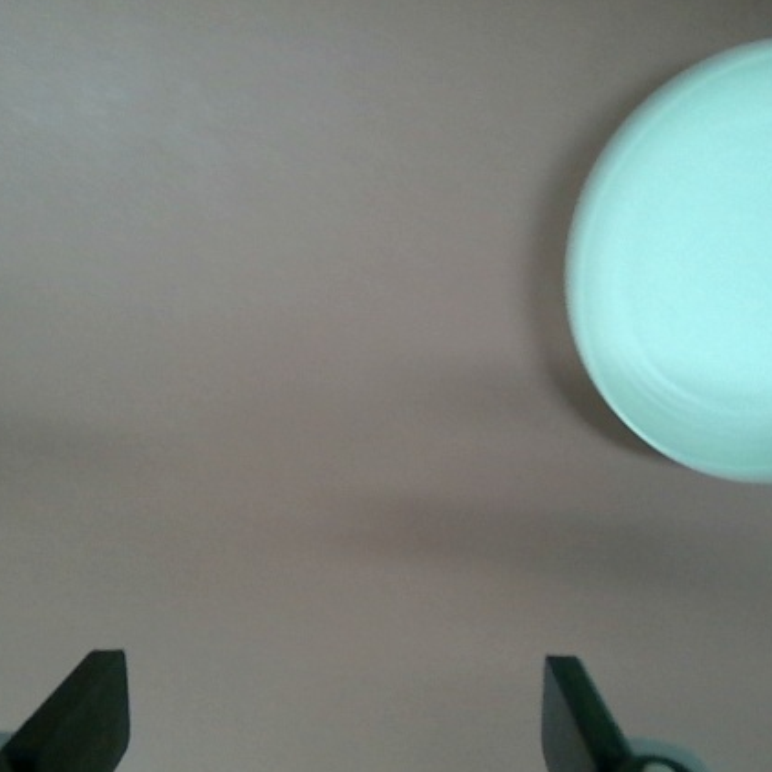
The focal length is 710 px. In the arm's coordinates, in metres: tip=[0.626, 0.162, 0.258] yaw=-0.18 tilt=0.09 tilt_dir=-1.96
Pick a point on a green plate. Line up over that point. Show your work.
Green plate: pixel (769, 266)
Going straight down, the gripper lands at: (374, 422)
Gap right in the image ≈ 0.222 m
Gap up in the image ≈ 0.089 m
Image right, in the arm's axes = (cos(yaw), sin(yaw)) = (cos(-0.18), sin(-0.18)) = (0.984, -0.179)
Image up, in the arm's axes = (-sin(yaw), cos(yaw)) = (0.179, 0.984)
Move = gap right × image right + gap up × image up = 0.222 × (0.984, -0.179) + 0.089 × (0.179, 0.984) = (0.234, 0.048) m
New position = tip + move = (0.626, 0.162) + (0.234, 0.048) = (0.860, 0.210) m
Distance to move = √(0.234² + 0.048²) = 0.239 m
Lined up already (within 0.02 m)? 0.239 ≥ 0.02, so no
